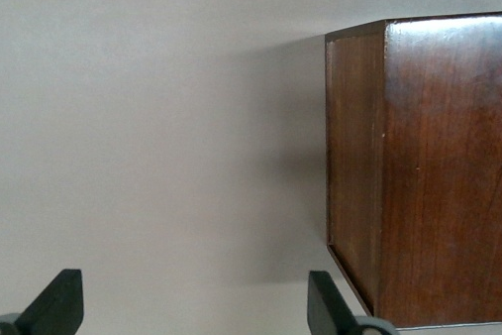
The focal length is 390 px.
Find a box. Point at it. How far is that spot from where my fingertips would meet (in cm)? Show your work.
Where the fingertips would meet: at (194, 291), depth ≈ 16.4 cm
Box: at (445, 162), depth ≈ 39.6 cm
Forward = object depth - fingertip depth = 39.6 - 16.4 = 23.2 cm
Right of the fingertips ≈ 24.5 cm
Down from the fingertips ≈ -4.6 cm
Straight-line distance = √(forward² + right² + down²) = √(23.2² + 24.5² + (-4.6)²) = 34.1 cm
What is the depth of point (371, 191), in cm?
43.0
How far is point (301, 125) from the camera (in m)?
0.60
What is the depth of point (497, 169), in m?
0.40
